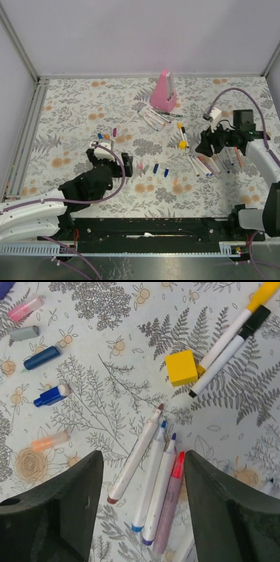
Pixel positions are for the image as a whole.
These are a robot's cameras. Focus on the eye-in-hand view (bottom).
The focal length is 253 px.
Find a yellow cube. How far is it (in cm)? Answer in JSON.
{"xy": [181, 367], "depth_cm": 22.8}
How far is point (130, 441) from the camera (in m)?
0.261
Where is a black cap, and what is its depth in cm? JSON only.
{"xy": [256, 318], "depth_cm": 23.0}
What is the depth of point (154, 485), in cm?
24.5
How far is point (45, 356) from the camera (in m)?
0.274
